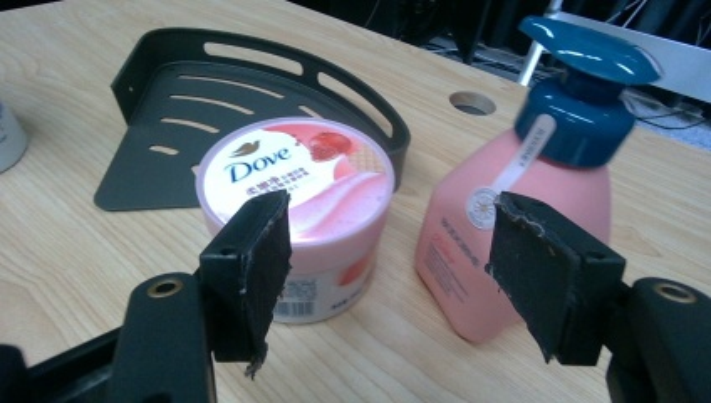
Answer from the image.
**Question:** Tell me how far it is between the pink pump bottle @ <465, 257> and the pink Dove tub @ <302, 197>. Round it.
**Answer:** 0.08 m

**Question:** Could you check which is nearer to the camera, the spot at <482, 345> or the pink Dove tub @ <302, 197>?
**Answer:** The pink Dove tub @ <302, 197>

**Question:** Of the spot at <386, 341> and the pink pump bottle @ <465, 257>, which sits deeper in the scene?
**Answer:** The spot at <386, 341>

**Question:** From where this photo was taken, how far away is the spot at <601, 296>? Round it.
**Answer:** 0.07 m

**Question:** Is the distance from the camera to the spot at <470, 27> smaller than the distance from the camera to the spot at <150, 289>?
**Answer:** No

**Question:** How far apart are the spot at <150, 289> and the spot at <470, 27> in real space, point to point? Round it.
**Answer:** 1.80 m

**Question:** Estimate the real-world distance between the spot at <529, 291> and the spot at <386, 341>. Round it.
**Answer:** 0.13 m

**Question:** Between the spot at <529, 291> and the spot at <428, 162>, which is at greater depth?
**Answer:** The spot at <428, 162>

